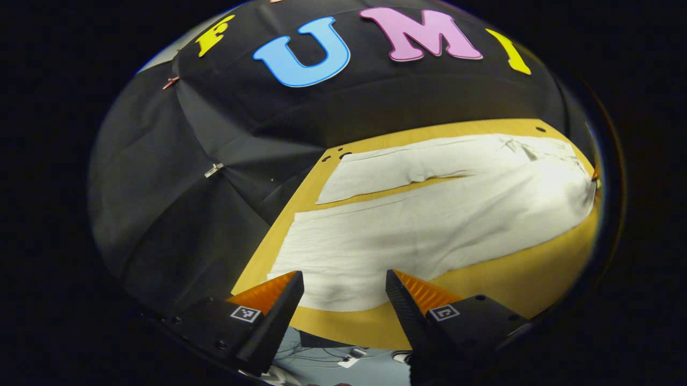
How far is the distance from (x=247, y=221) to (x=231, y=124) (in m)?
0.551

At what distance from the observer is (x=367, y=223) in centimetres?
33.3

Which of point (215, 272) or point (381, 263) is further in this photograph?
point (215, 272)

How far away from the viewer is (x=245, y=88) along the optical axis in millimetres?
496

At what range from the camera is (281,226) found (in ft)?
1.460

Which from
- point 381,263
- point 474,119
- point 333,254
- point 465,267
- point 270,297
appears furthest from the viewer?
point 474,119

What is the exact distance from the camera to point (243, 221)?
0.751 metres

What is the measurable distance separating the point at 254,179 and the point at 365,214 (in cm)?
65.5

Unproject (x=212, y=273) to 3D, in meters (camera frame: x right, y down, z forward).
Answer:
(-0.698, 0.484, 0.618)

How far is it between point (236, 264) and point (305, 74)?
40.75 inches

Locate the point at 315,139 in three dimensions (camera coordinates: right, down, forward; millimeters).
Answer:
(-130, -282, 757)

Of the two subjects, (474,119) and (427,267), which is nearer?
(427,267)

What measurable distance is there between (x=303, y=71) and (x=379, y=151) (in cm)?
43.1

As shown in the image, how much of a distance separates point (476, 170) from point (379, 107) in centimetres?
42.6

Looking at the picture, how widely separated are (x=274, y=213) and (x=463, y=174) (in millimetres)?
849

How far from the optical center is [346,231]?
13.35 inches

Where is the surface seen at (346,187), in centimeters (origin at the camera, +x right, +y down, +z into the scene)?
(0.7, -1.6, 47.7)

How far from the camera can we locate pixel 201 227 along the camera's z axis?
607 millimetres

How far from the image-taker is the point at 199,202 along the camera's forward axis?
60.4 cm

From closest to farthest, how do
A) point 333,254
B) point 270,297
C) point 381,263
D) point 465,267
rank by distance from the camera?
point 270,297 → point 465,267 → point 381,263 → point 333,254

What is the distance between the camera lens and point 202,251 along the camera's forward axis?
1.956 ft

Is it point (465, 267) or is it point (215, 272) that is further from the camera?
point (215, 272)

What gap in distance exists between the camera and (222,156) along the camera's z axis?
0.658 meters
